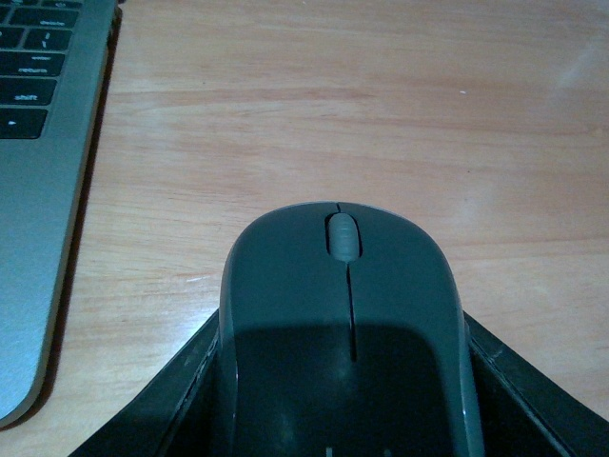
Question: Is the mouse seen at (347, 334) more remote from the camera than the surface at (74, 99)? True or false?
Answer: false

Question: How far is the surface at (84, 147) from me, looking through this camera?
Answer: 13.2 centimetres

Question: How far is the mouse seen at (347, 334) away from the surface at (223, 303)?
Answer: 2.9 centimetres

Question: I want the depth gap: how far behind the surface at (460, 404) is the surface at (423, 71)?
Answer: 14.0 centimetres

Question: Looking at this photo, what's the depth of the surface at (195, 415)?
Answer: 7.0 centimetres

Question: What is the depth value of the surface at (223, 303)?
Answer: 8.4 centimetres

